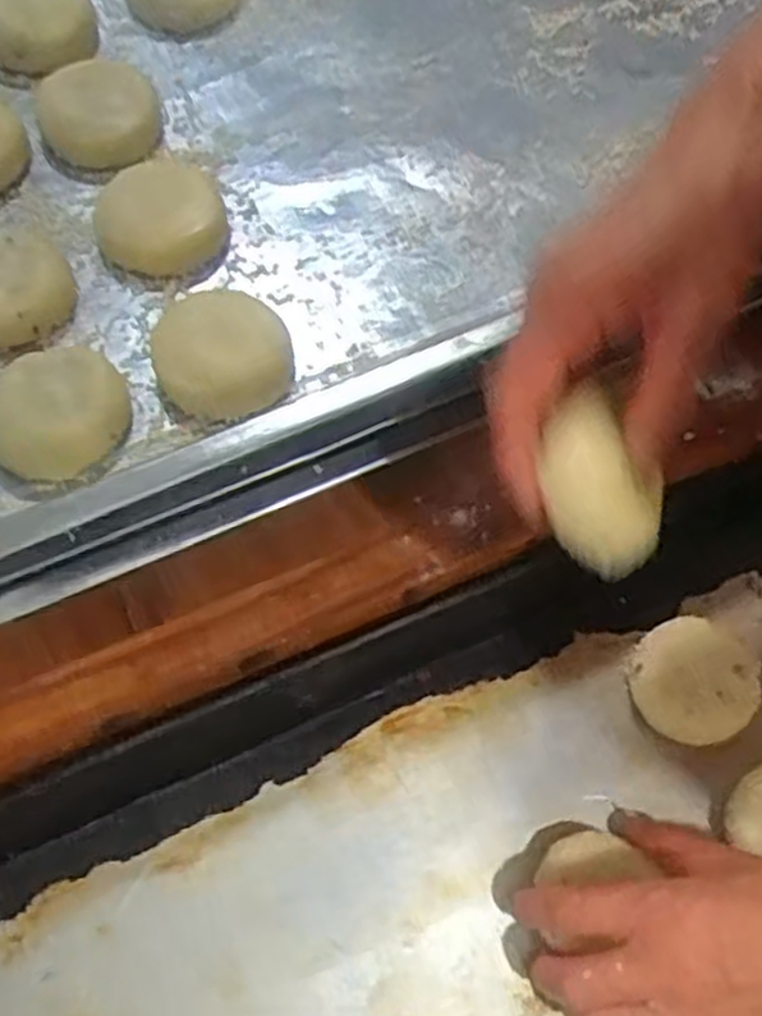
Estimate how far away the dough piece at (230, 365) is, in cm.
40.3
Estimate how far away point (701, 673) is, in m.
0.441
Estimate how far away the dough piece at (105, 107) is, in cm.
47.4
